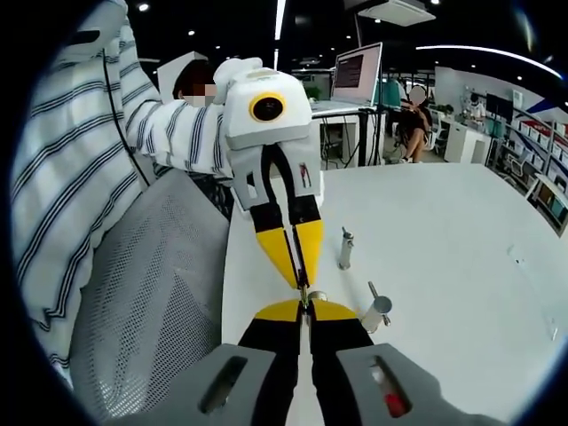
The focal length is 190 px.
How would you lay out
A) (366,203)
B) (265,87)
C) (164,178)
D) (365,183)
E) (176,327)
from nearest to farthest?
(265,87), (176,327), (164,178), (366,203), (365,183)

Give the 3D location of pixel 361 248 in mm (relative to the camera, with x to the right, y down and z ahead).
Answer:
(107, 49, 294)

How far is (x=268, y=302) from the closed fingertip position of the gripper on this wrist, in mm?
126

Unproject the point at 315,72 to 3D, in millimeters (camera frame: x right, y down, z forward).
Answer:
(521, -3951, 3978)

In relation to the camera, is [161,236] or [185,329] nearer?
[185,329]

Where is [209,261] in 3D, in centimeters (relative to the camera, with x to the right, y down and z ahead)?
(-14.7, 7.4, 29.2)

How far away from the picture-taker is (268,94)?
0.366 feet

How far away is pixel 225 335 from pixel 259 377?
198 mm

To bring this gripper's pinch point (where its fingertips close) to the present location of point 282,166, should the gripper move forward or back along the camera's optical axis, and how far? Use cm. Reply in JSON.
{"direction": "forward", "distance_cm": 4.6}

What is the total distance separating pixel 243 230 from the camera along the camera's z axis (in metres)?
0.356

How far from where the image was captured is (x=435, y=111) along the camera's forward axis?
7.676ft

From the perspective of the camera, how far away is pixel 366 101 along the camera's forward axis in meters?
0.501

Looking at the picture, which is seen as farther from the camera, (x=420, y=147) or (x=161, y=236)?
(x=420, y=147)

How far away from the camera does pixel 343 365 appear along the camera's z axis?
49mm

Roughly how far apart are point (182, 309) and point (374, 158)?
211.4cm

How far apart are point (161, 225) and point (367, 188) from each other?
442mm

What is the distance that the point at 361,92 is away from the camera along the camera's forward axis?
0.513 metres

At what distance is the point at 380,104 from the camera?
1422 millimetres

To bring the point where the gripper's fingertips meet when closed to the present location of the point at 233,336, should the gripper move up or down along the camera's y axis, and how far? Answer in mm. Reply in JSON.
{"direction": "down", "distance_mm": 87}

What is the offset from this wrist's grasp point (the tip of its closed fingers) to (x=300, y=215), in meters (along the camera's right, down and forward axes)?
(-0.001, -0.064, 0.017)

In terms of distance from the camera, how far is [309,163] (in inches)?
6.29

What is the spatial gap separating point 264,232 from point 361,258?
19.7 cm

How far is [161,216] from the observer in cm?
23.5

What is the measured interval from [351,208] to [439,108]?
4324 mm

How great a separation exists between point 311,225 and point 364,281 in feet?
0.523

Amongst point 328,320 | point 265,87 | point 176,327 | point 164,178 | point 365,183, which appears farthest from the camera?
point 365,183

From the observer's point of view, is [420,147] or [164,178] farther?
[420,147]
